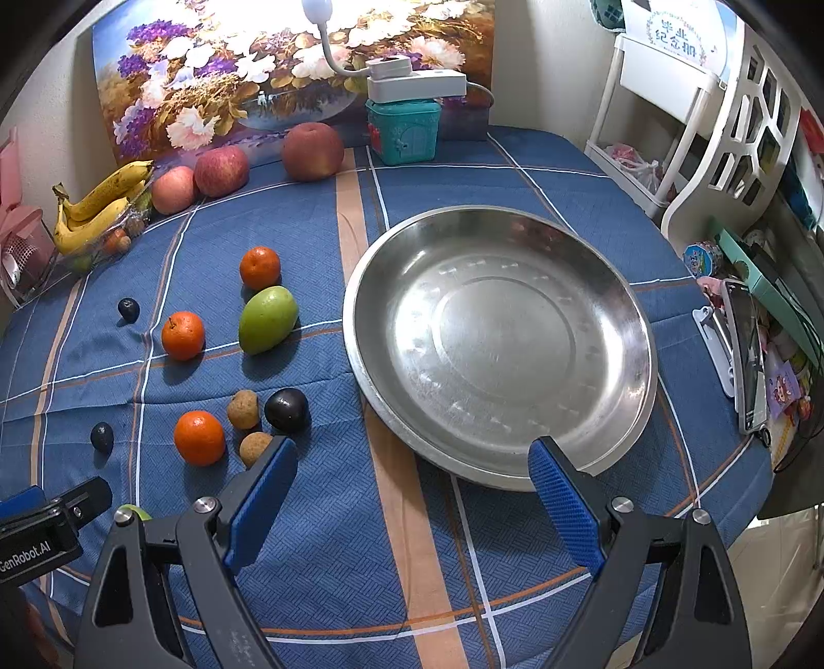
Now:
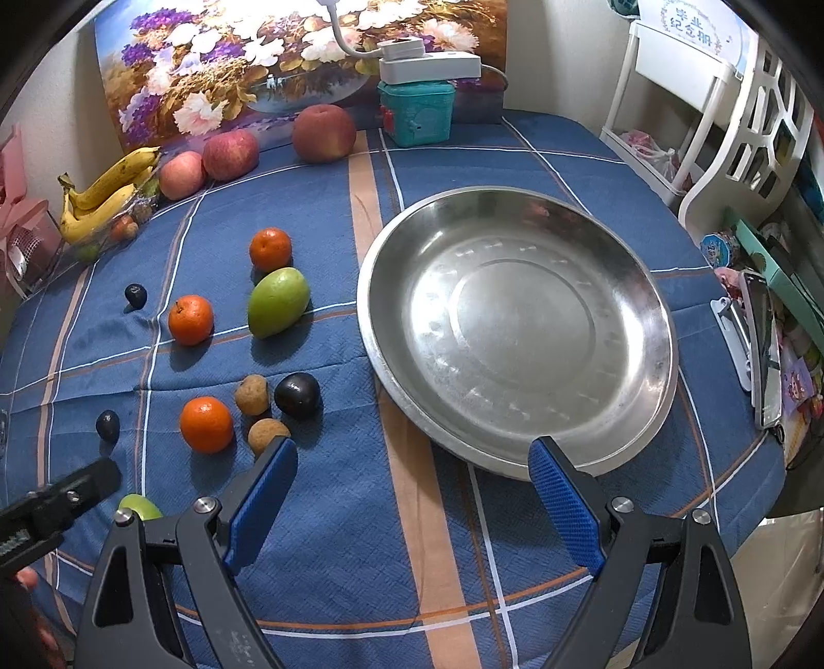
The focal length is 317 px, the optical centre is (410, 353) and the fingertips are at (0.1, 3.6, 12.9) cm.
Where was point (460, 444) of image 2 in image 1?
[443, 456]
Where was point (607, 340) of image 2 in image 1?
[588, 354]
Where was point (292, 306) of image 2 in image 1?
[281, 324]
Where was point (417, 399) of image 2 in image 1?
[401, 413]
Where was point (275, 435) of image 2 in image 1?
[266, 448]
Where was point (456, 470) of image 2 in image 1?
[439, 481]
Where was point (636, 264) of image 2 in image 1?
[615, 278]
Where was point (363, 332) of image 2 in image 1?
[348, 349]
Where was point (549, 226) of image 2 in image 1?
[530, 243]
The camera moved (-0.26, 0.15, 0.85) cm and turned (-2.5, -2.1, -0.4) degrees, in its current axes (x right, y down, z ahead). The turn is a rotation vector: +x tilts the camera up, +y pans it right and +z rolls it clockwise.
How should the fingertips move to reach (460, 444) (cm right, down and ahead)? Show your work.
Match in image 1: (443, 456)
Lens distortion: small
Corrected for the turn = (443, 456) rotated by (2.5, 2.1, 0.4) degrees = (454, 442)
Disparity in x = 454 - 460 = -6 px, too small to triangulate
Depth: about 14.9 cm
Right of the camera = (x - centre x) * depth / focal length = (460 - 410) * 14.9 / 317 = 2.4 cm
Down from the camera = (y - centre y) * depth / focal length = (444 - 353) * 14.9 / 317 = 4.3 cm
Offset = (right, down, depth) - fingertips = (2.4, 4.3, 14.9) - (0.1, 3.6, 12.9) = (2.3, 0.7, 2.0) cm
Between the fingers? no
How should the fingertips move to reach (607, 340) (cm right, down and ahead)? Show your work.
Match in image 1: (588, 354)
Lens distortion: too large to triangulate
Depth: about 21.0 cm
Right of the camera: about 15.2 cm
Down from the camera: about -1.0 cm
Offset = (right, down, depth) - fingertips = (15.2, -1.0, 21.0) - (0.1, 3.6, 12.9) = (15.1, -4.6, 8.1) cm
Between the fingers? no
